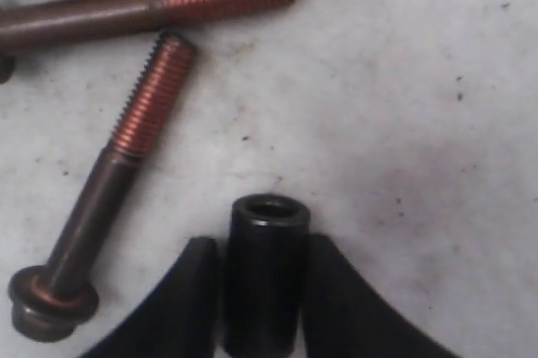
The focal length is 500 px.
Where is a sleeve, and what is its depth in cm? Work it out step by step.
Location: (265, 279)
Endpoints: (224, 275), (304, 283)
Span in pixels = √((304 − 224)² + (283 − 275)²) = 80 px
True span ≈ 1.7 cm
Distance from the camera = focal length × true span ÷ span in pixels = 500 × 1.7 ÷ 80 = 10.6 cm
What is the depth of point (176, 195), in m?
0.116
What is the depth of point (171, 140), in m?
0.113
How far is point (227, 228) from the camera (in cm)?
11.7
